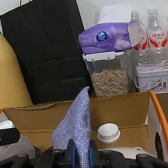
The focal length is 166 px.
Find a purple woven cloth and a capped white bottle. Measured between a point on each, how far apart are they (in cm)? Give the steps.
Purple woven cloth: at (79, 119), depth ≈ 13.5 cm
Capped white bottle: at (109, 133), depth ≈ 27.8 cm
Difference in the image plane ≈ 6.1 cm
Depth difference = 27.8 − 13.5 = 14.3 cm
Distance = √(difference in the image plane² + depth difference²) = √(6.1² + 14.3²) = 15.5 cm
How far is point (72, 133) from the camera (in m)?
0.133
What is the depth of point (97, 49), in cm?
39.2
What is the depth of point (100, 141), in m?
0.290
